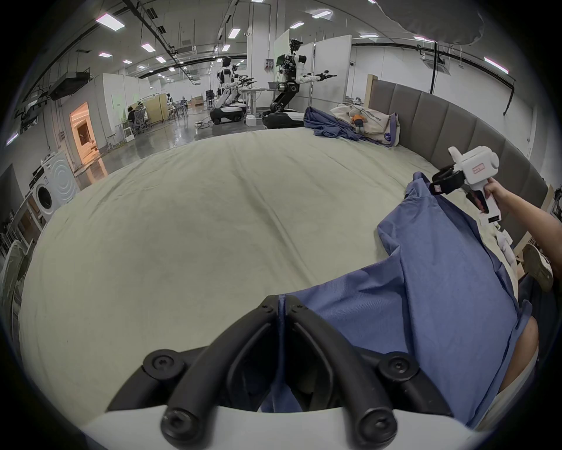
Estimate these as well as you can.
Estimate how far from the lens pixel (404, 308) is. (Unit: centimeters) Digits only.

13.9

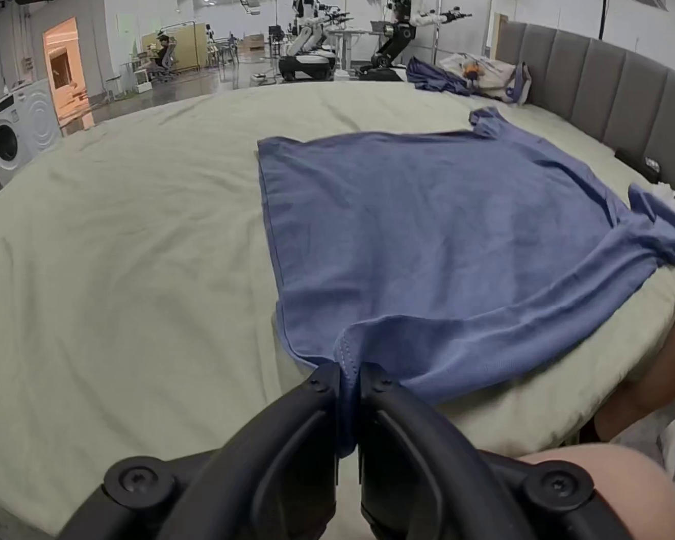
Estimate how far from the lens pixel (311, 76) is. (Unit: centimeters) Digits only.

345.7

